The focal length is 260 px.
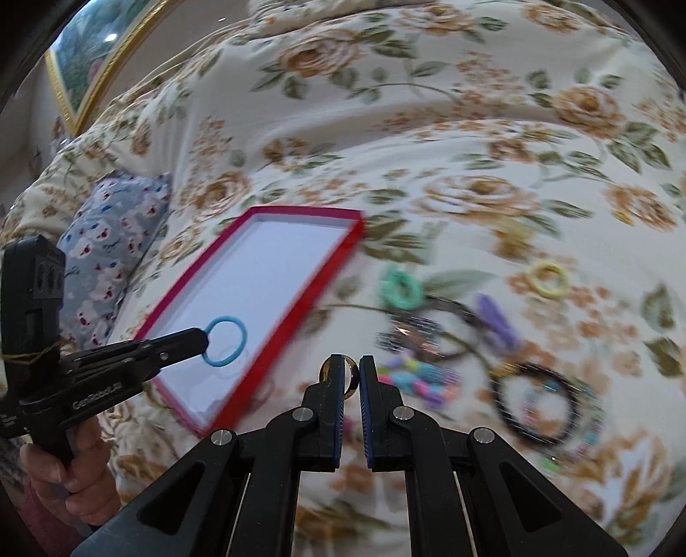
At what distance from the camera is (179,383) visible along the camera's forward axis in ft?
0.783

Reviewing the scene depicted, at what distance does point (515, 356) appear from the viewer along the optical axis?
6.23 inches

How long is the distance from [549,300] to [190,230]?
68.5cm

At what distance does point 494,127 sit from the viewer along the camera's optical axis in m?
0.365

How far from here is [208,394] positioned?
22.1cm

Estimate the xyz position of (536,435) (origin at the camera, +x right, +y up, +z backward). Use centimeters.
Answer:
(11.5, -8.6, -11.2)

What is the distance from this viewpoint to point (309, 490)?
139mm

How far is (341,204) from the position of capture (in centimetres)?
36.8

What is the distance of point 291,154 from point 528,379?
22.26 inches

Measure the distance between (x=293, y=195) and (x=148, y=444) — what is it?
0.444 m

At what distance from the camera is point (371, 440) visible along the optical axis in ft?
0.237

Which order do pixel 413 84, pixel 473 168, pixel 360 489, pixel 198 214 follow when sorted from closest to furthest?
pixel 360 489 < pixel 473 168 < pixel 413 84 < pixel 198 214

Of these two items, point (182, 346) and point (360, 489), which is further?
point (182, 346)

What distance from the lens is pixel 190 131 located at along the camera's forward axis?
49.2 centimetres

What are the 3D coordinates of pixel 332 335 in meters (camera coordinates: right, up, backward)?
(-0.013, -0.036, -0.227)

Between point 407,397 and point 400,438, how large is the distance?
10.0cm

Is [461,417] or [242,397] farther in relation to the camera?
[242,397]
